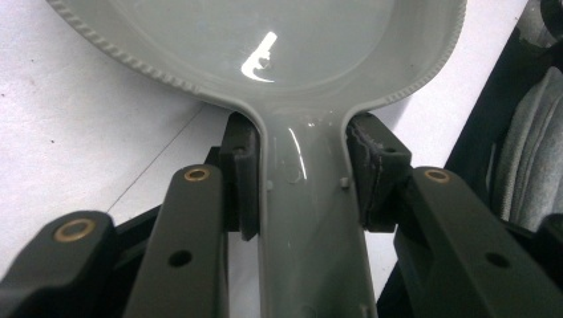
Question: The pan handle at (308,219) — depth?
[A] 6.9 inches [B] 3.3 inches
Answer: B

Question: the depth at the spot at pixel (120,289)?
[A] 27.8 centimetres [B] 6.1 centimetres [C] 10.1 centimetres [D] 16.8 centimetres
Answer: B

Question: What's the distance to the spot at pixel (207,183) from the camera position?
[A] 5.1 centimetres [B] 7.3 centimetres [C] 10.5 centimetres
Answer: B

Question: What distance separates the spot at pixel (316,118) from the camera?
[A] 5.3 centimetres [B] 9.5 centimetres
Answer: B

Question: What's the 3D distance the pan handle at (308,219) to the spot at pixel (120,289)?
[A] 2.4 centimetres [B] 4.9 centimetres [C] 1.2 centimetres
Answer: B

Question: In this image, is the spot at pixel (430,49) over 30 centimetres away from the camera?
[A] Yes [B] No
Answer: B

